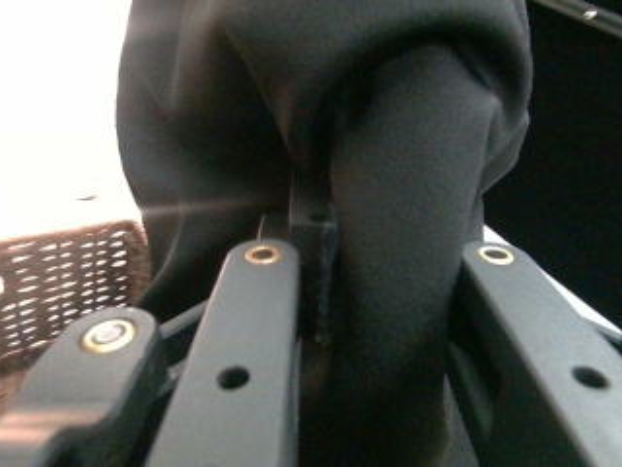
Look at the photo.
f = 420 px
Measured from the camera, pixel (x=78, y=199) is 142.3 centimeters away.
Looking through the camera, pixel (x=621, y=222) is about 118.4 centimeters away.
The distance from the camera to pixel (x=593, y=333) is 6.1 centimeters.
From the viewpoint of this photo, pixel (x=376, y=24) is 7.4 centimeters away.
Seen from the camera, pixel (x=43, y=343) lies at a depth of 33.2 centimeters.
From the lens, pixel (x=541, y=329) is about 6.2 centimeters away.
